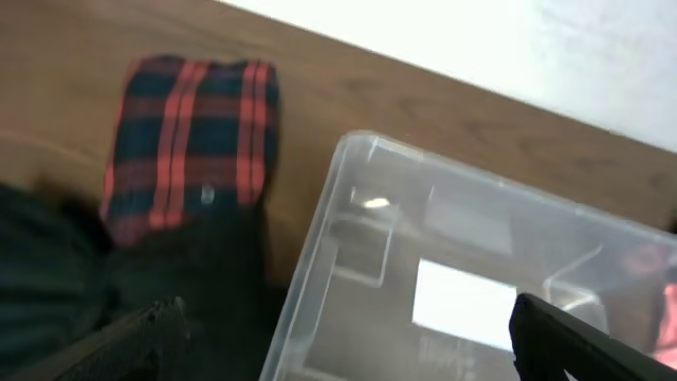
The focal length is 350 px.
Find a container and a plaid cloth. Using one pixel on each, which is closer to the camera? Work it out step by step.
Container: at (438, 238), depth ≈ 40.2 cm
Plaid cloth: at (194, 149), depth ≈ 33.8 cm
Compare the depths: 33.8 < 40.2
Closer to the camera: plaid cloth
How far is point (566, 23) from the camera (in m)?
0.48
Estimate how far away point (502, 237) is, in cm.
37.1
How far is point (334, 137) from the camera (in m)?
0.47
